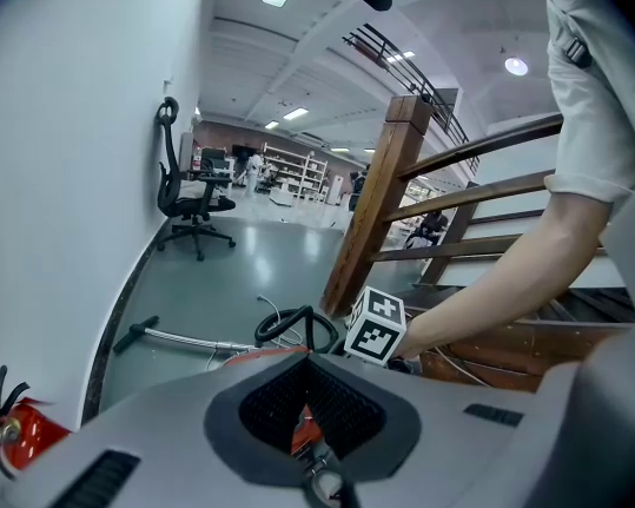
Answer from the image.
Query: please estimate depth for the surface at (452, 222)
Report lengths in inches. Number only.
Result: 64.5
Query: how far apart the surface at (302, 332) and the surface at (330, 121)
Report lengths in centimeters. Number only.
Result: 506.6
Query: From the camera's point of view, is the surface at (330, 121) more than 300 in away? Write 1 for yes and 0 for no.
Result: 0
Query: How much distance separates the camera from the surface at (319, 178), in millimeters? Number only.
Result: 5422
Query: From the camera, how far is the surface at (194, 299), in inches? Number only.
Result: 35.3
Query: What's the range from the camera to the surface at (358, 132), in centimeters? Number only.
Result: 435.1
